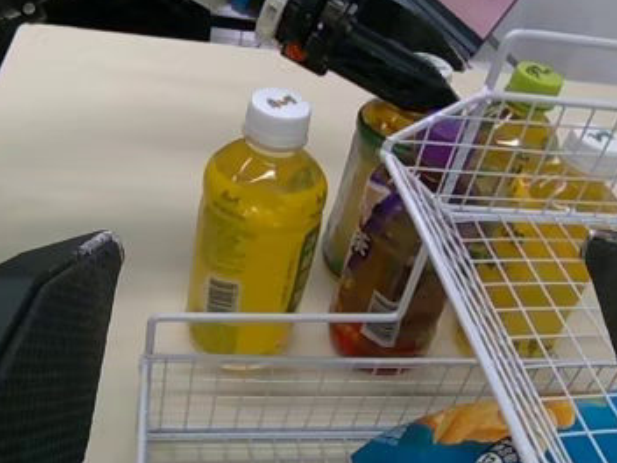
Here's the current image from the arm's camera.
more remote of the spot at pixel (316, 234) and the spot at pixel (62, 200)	The spot at pixel (62, 200)
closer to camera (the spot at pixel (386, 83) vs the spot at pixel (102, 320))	The spot at pixel (102, 320)
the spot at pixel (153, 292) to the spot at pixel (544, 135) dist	9.2 inches
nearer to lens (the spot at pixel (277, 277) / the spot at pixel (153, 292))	The spot at pixel (277, 277)
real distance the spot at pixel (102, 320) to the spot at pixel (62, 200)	15.1 inches
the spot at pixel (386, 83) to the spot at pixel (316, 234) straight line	3.4 inches
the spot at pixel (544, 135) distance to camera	13.9 inches
